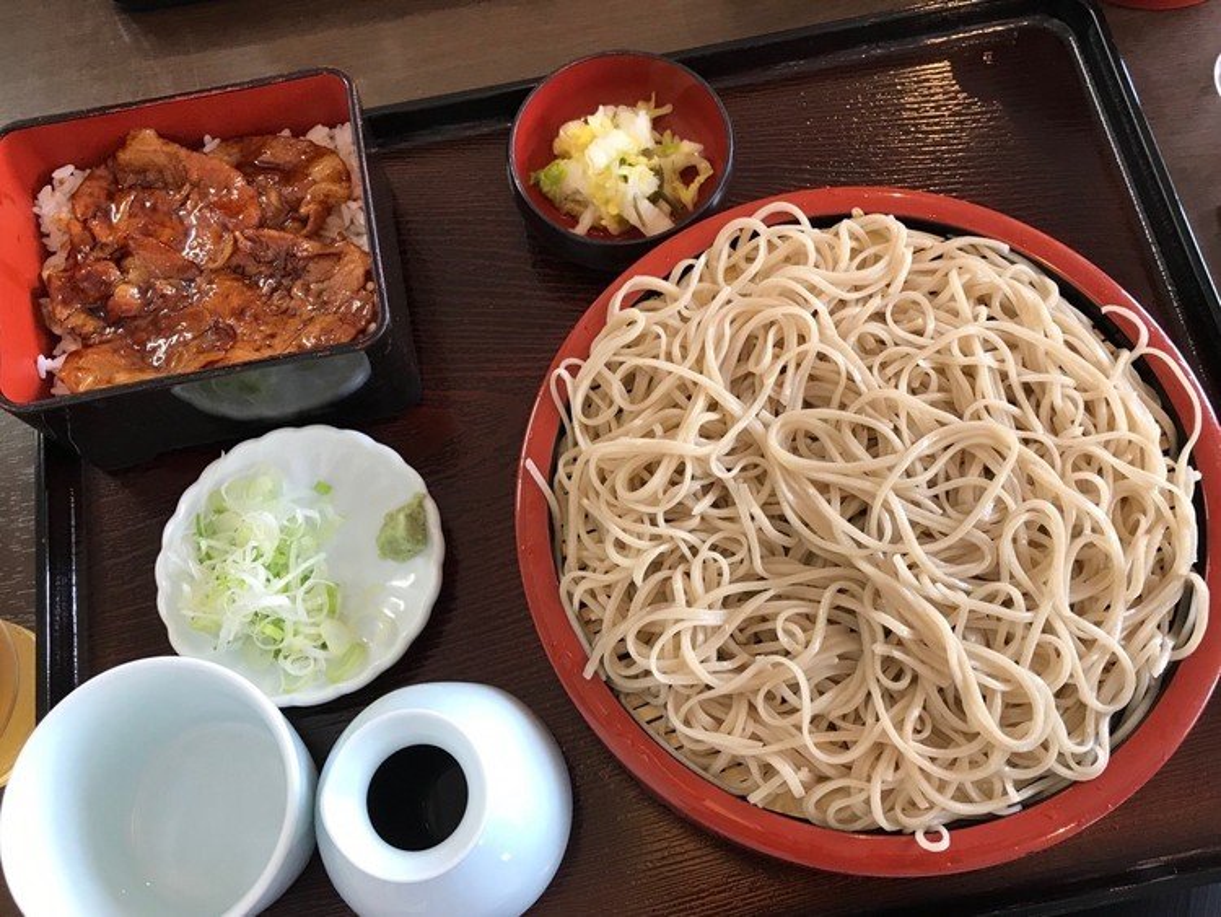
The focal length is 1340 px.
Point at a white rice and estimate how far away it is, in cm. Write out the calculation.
Location: (74, 178)
Endpoints: (44, 263), (357, 171)
Span in the image = √((357 - 44)² + (263 - 171)²) = 326 px
Physical span ≈ 11.8 cm
Distance = focal length × physical span / span in the image = 1340 × 11.8 / 326 = 48.5 cm
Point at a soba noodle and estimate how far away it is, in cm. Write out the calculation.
Location: (873, 523)
Endpoints: (590, 357), (1156, 684)
Span in the image = √((1156 - 590)² + (684 - 357)²) = 654 px
Physical span ≈ 20.2 cm
Distance = focal length × physical span / span in the image = 1340 × 20.2 / 654 = 41.4 cm
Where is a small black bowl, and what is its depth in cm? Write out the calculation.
Location: (585, 101)
Endpoints: (521, 210), (702, 80)
Span in the image = √((702 - 521)² + (210 - 80)²) = 223 px
Physical span ≈ 8.3 cm
Distance = focal length × physical span / span in the image = 1340 × 8.3 / 223 = 49.9 cm
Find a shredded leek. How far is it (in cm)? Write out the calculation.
Location: (271, 579)
Endpoints: (231, 479), (310, 683)
Span in the image = √((310 - 231)² + (683 - 479)²) = 219 px
Physical span ≈ 7.3 cm
Distance = focal length × physical span / span in the image = 1340 × 7.3 / 219 = 44.7 cm
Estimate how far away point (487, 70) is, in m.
0.561
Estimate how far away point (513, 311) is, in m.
0.502
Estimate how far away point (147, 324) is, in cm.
47.2
